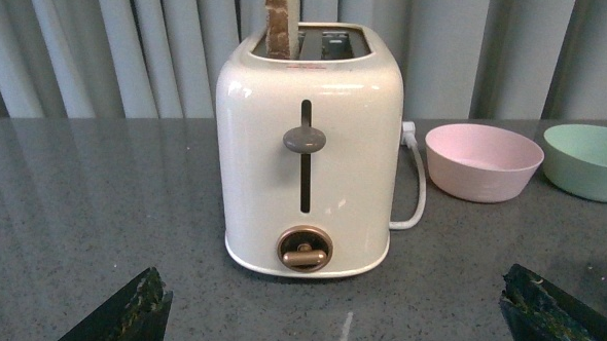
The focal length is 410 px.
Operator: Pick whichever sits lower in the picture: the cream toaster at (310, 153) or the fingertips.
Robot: the fingertips
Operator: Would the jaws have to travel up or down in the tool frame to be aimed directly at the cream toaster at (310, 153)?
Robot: down
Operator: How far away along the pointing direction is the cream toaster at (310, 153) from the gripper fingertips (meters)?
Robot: 0.148
